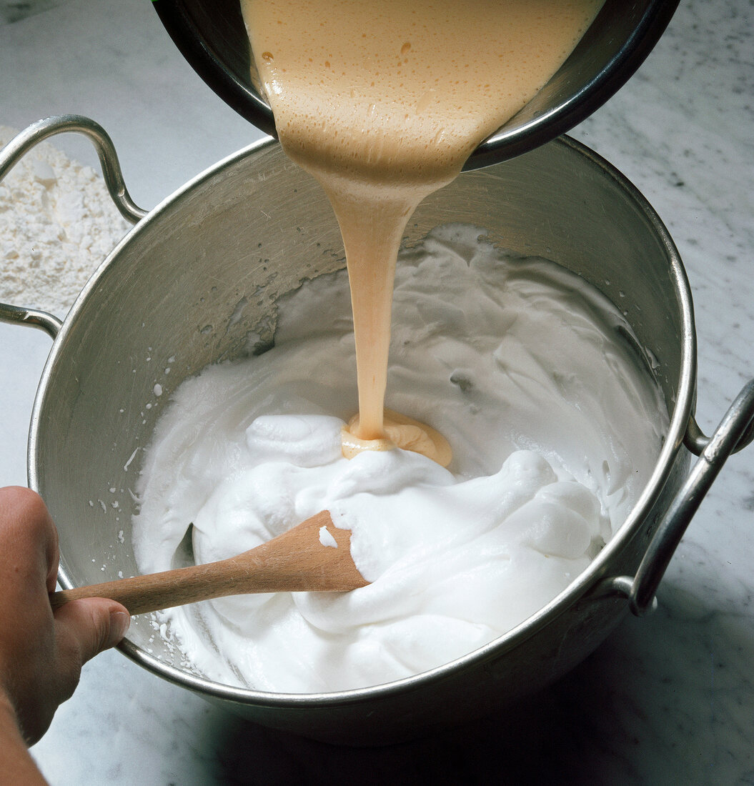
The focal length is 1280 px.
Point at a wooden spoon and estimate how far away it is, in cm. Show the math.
Location: (243, 571)
Edges: (52, 604), (349, 552)
Size in the image = √((349 - 52)² + (604 - 552)²) = 302 px
True size ≈ 15.1 cm
Depth = focal length × true size / size in the image = 1280 × 15.1 / 302 = 64.0 cm
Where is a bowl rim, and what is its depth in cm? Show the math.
Location: (508, 637)
Edges: (60, 571), (692, 406)
Size in the image = √((692 - 60)² + (571 - 406)²) = 653 px
True size ≈ 27.8 cm
Depth = focal length × true size / size in the image = 1280 × 27.8 / 653 = 54.5 cm
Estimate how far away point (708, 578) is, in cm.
71.6
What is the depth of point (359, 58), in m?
0.579
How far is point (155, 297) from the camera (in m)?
0.726
